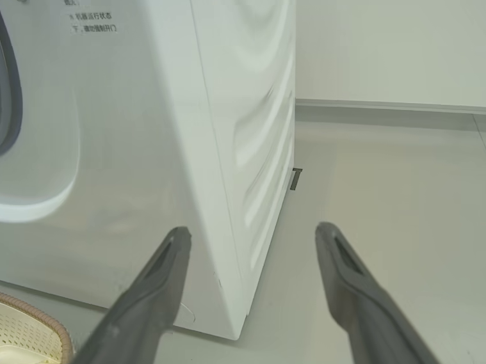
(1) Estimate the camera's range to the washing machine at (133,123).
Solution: 0.215 m
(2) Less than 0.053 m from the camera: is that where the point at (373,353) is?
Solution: no
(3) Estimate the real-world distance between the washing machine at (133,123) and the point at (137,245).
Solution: 0.151 m
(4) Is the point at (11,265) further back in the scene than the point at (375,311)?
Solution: yes
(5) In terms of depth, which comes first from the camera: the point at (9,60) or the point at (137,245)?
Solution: the point at (9,60)
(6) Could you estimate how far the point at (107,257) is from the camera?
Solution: 0.363 m
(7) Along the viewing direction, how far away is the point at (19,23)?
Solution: 0.210 m
